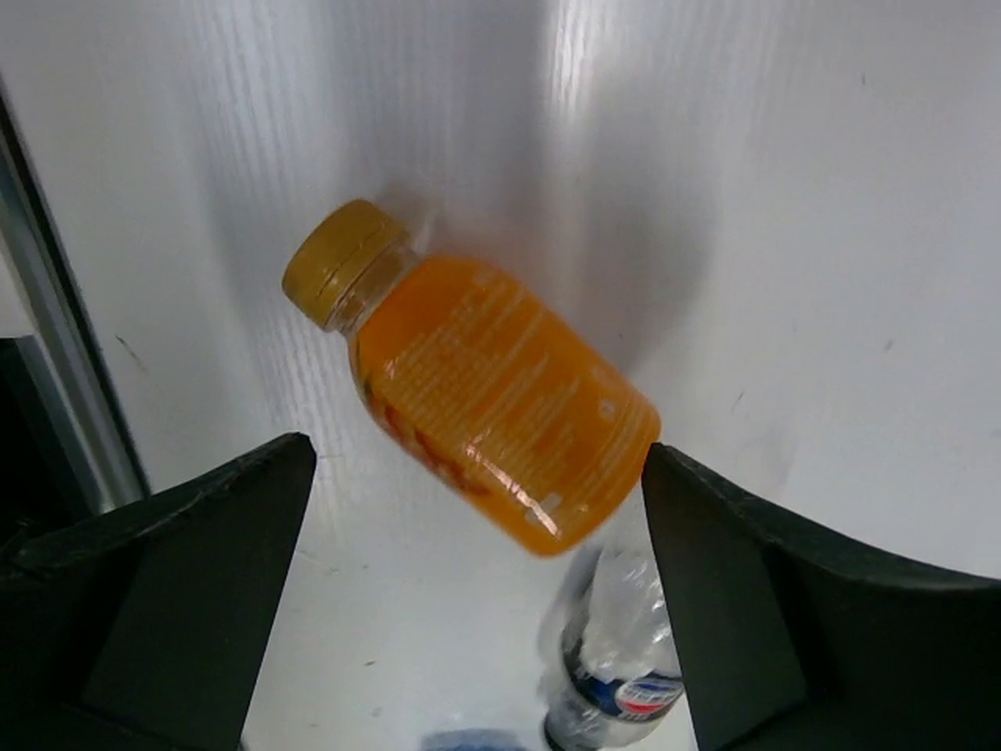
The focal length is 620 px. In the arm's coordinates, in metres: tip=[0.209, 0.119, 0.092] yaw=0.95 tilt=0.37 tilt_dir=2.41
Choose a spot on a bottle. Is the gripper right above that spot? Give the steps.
Bottle: at (471, 374)
Going straight down, the gripper lands at: (475, 408)
Gap right in the picture ≈ -0.001 m
Gap up in the picture ≈ 0.008 m
Picture right, in the arm's axes = (cos(yaw), sin(yaw)) = (cos(0.95), sin(0.95)) = (0.582, 0.813)
Picture up, in the arm's axes = (-sin(yaw), cos(yaw)) = (-0.813, 0.582)
Move = gap right × picture right + gap up × picture up = -0.001 × (0.582, 0.813) + 0.008 × (-0.813, 0.582) = (-0.007, 0.004) m
Goal = tip + move = (0.209, 0.119) + (-0.007, 0.004) = (0.202, 0.123) m
Distance to move = √((-0.007)² + 0.004²) = 0.008 m
Lined up (within 0.02 m)? 0.008 < 0.02, so yes
